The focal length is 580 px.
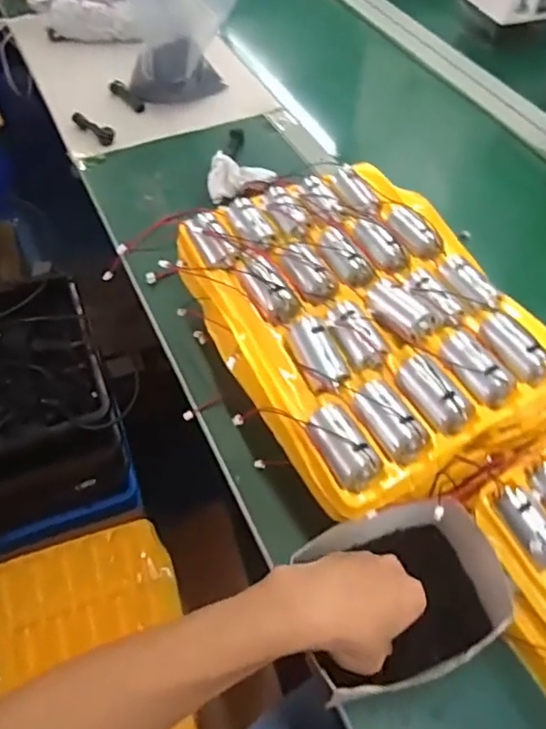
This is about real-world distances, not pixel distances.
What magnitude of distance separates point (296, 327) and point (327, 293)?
59 millimetres

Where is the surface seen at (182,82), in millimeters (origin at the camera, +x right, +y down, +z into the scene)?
(-142, -444, 878)

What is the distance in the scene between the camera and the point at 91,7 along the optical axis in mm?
999

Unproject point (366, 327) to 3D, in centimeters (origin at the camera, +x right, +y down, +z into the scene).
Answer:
(8.0, -3.4, 49.7)

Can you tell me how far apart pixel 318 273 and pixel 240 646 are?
12.05 inches

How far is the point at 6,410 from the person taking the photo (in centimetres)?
84.4

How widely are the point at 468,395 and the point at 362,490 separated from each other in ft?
0.375

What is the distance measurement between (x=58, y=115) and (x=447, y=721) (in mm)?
917

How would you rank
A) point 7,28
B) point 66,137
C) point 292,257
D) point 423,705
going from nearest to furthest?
point 423,705
point 292,257
point 66,137
point 7,28

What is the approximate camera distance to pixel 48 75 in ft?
3.141

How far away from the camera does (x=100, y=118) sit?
882mm

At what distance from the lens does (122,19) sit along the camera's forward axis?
980 mm

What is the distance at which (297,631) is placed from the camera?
1.212ft

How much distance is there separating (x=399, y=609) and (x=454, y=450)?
0.123 metres

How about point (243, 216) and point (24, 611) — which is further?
point (24, 611)

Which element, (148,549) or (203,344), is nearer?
(203,344)

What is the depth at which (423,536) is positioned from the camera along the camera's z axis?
20.26 inches

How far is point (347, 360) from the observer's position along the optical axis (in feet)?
1.606

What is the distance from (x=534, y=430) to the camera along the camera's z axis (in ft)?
1.773

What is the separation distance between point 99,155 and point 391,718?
2.520ft

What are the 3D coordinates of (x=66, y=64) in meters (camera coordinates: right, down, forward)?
(-0.363, -0.528, 0.984)

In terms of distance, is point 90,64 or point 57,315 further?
point 90,64

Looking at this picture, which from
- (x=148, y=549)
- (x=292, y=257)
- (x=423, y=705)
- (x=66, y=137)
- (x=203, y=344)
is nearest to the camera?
(x=423, y=705)
